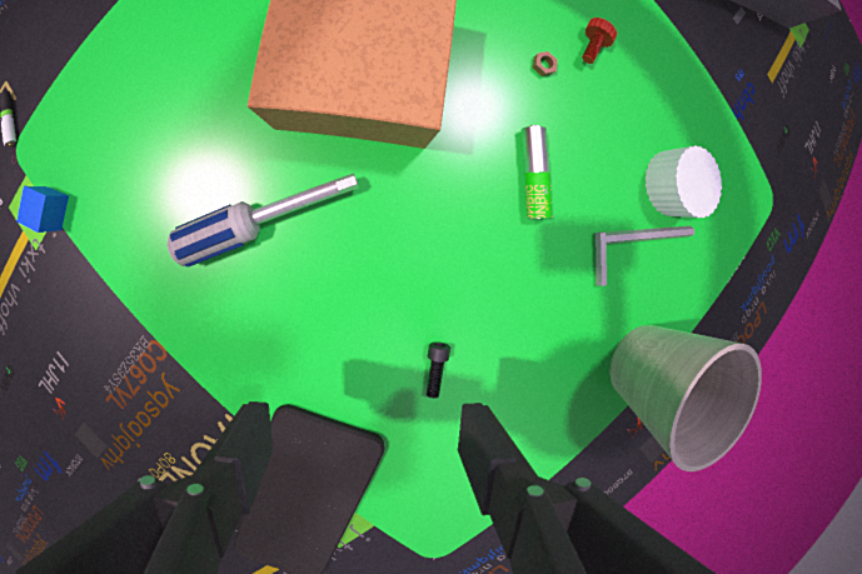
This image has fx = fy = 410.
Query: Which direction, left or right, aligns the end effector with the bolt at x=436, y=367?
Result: right
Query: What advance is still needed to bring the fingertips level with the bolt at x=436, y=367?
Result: 6.5 centimetres
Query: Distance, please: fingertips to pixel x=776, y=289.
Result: 35.6 centimetres
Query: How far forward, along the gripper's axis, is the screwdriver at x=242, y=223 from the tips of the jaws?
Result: 5.3 centimetres
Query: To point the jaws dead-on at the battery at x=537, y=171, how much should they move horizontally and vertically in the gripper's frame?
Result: 9.1 centimetres right, then 10.9 centimetres up
